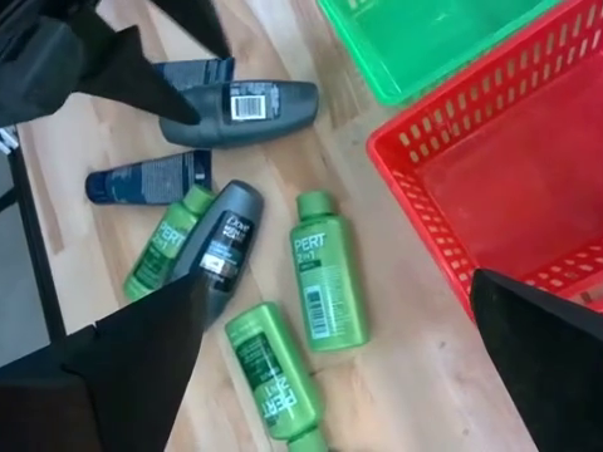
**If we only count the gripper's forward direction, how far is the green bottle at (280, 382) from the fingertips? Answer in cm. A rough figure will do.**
10 centimeters

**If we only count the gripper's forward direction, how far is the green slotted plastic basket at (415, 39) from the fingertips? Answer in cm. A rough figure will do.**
20 centimeters

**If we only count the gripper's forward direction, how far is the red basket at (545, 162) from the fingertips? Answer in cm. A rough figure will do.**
13 centimeters

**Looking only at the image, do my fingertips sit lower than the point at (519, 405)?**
no

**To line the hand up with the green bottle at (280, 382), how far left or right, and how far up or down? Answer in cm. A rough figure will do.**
3 centimeters left, then 12 centimeters down

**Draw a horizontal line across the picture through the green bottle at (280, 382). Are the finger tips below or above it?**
above

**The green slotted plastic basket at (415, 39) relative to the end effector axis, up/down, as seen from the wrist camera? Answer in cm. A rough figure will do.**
8 centimeters up

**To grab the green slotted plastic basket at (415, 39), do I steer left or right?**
right

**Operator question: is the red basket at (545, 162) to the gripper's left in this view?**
no

